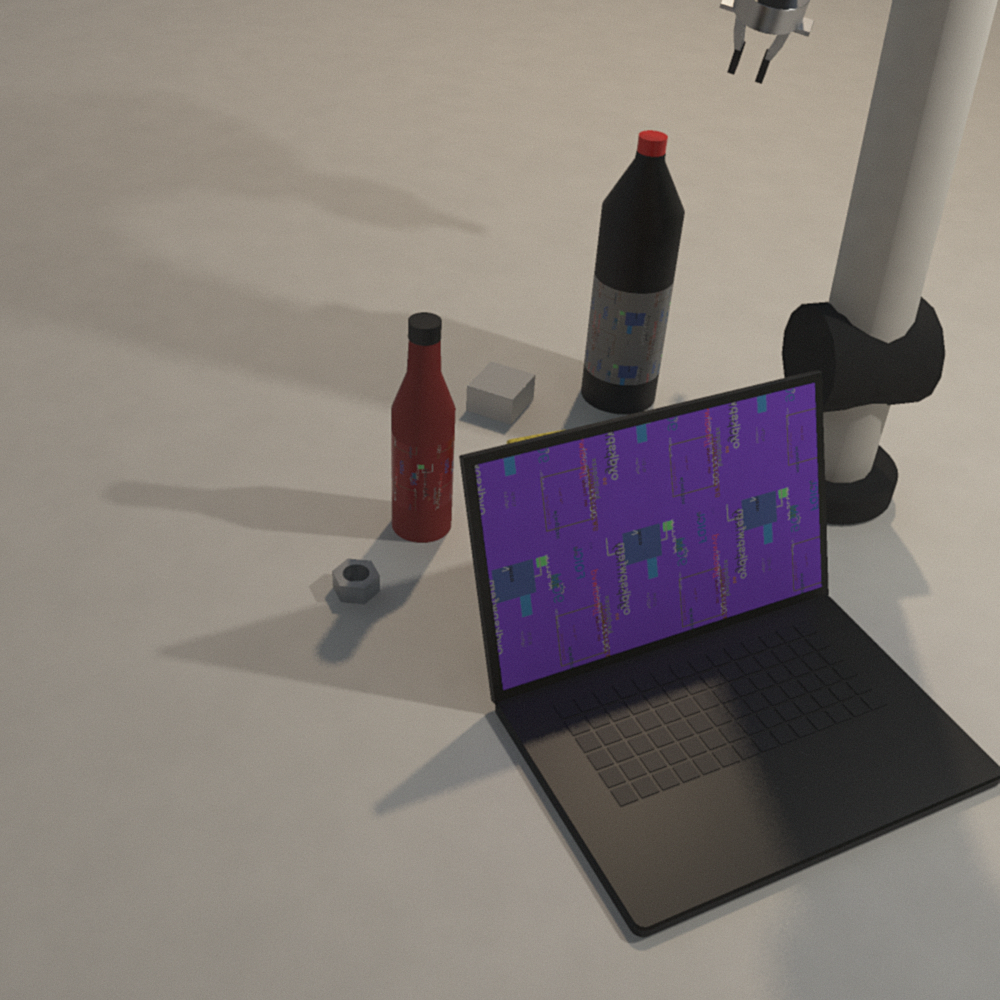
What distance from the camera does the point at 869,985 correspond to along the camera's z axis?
81.2 cm

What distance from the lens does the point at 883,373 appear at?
3.673 ft

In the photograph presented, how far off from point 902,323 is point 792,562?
0.25 metres

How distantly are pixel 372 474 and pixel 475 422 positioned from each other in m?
0.15

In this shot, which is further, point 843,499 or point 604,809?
point 843,499

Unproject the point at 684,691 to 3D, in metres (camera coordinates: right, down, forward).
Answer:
(0.157, 0.163, 1.002)

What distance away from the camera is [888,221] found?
105.0 centimetres

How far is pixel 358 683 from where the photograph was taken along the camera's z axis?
1.01m

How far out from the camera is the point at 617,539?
99.5 centimetres

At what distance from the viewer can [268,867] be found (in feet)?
2.82

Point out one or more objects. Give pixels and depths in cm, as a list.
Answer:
- block [500,392]: 131.5 cm

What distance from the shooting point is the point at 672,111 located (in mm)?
2146

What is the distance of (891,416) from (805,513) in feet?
1.22

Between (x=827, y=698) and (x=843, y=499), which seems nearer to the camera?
(x=827, y=698)

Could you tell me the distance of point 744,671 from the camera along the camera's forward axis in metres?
1.02

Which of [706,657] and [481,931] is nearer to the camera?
[481,931]

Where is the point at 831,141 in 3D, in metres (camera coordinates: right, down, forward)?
(0.581, -0.629, 2.070)

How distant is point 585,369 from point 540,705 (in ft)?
1.63
